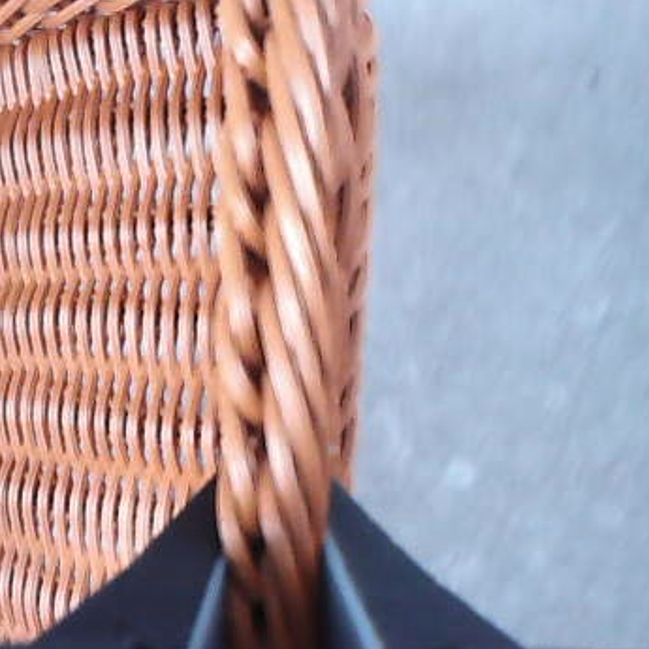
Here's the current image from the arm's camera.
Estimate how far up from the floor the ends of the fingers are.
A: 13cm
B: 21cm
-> B
